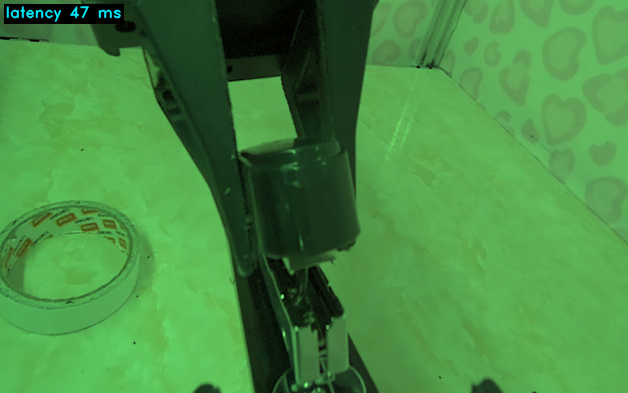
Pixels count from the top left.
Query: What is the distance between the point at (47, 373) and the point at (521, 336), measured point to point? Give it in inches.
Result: 14.1
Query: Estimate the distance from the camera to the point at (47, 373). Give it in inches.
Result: 11.9
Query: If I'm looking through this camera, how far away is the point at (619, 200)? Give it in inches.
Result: 23.3
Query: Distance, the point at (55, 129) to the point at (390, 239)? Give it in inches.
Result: 13.3
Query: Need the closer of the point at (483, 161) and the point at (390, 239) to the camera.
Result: point at (390, 239)
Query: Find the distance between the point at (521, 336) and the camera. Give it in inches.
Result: 16.1
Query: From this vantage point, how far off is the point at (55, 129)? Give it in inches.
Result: 17.9
